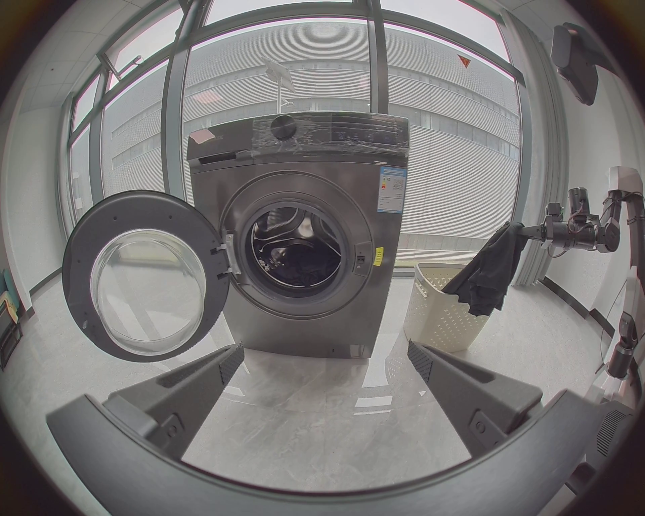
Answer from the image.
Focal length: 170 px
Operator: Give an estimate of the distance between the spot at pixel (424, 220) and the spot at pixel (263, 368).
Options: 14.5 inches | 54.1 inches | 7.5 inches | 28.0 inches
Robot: 54.1 inches
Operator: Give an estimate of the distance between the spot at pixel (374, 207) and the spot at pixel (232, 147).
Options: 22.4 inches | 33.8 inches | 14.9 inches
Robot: 14.9 inches
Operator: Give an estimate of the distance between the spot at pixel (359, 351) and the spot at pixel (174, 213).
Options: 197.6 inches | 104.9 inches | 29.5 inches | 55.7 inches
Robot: 29.5 inches
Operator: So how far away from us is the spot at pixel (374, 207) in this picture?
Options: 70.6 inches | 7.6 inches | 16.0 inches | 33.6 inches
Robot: 16.0 inches
